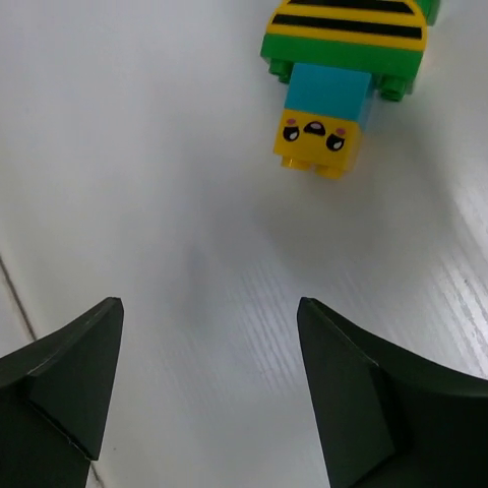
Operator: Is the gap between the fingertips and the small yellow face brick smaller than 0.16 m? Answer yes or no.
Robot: yes
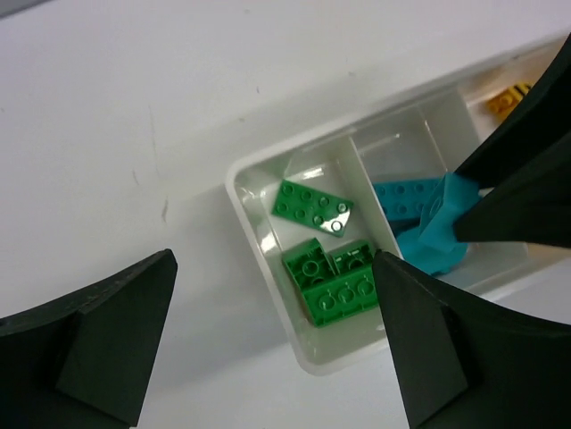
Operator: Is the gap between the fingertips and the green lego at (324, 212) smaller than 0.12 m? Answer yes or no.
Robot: no
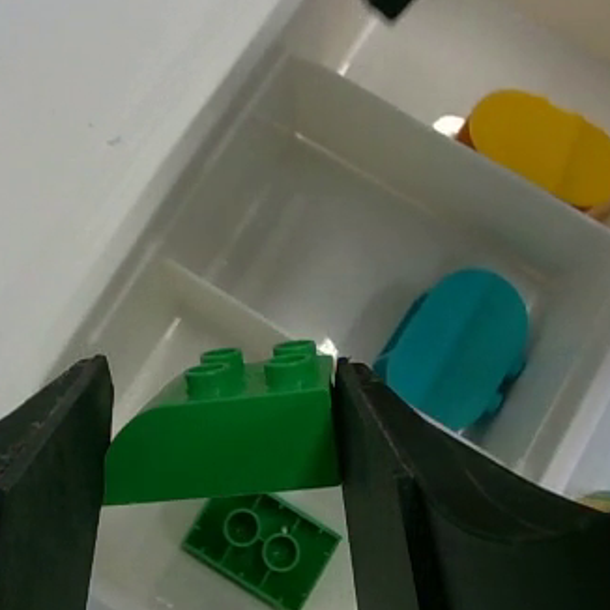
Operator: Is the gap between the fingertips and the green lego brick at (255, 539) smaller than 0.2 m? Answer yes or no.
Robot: yes
